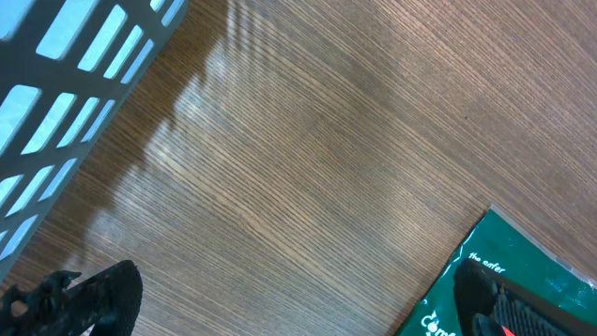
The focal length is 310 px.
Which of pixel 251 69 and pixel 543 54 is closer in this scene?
pixel 251 69

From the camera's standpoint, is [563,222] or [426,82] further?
[563,222]

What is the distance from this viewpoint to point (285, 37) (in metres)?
0.216

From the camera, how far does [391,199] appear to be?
23.7 centimetres

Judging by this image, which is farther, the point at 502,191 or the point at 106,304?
the point at 502,191

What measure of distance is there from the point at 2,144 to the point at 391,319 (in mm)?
262

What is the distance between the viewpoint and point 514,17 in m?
0.239

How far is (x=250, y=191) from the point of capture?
0.222 metres

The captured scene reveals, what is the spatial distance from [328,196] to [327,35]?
11.8 centimetres

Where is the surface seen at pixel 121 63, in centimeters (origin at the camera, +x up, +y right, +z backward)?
(5.0, -8.4, -14.4)

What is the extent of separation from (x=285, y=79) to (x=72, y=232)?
0.182 meters

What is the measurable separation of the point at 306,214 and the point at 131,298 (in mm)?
150

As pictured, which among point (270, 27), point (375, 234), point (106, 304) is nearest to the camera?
point (106, 304)

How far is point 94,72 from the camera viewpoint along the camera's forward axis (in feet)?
0.411

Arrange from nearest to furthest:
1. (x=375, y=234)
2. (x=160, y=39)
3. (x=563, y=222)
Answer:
(x=160, y=39) → (x=375, y=234) → (x=563, y=222)

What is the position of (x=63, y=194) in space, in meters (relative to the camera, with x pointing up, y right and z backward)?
(-0.018, -0.159, -0.205)

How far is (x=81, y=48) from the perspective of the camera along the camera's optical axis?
104mm

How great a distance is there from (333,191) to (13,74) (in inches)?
7.31

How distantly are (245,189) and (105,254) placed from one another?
4.22 inches

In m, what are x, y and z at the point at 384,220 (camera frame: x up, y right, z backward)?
(-0.041, 0.067, -0.238)

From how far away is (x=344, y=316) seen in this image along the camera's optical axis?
0.240 m

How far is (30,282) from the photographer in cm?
20.7

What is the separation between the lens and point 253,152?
0.722 feet
